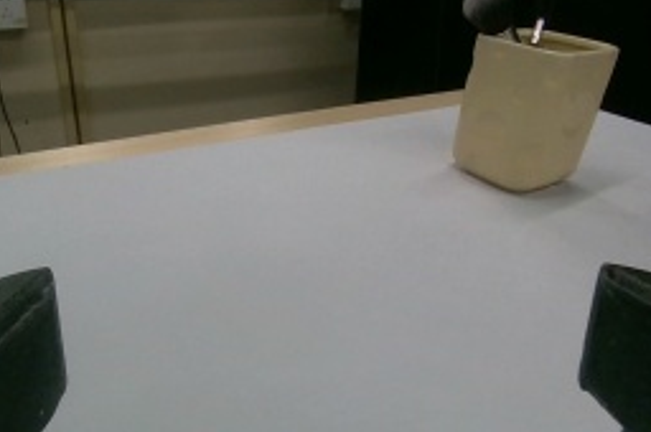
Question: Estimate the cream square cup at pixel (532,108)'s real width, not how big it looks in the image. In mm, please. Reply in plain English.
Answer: Somewhere near 99 mm.

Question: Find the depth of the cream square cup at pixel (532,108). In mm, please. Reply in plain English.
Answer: It's about 398 mm away.

